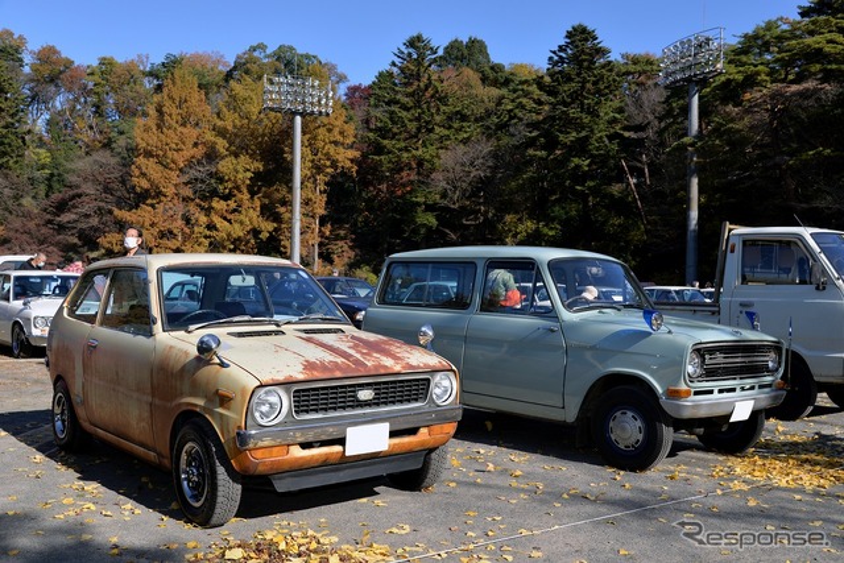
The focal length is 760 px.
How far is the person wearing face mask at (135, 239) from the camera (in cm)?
941.4
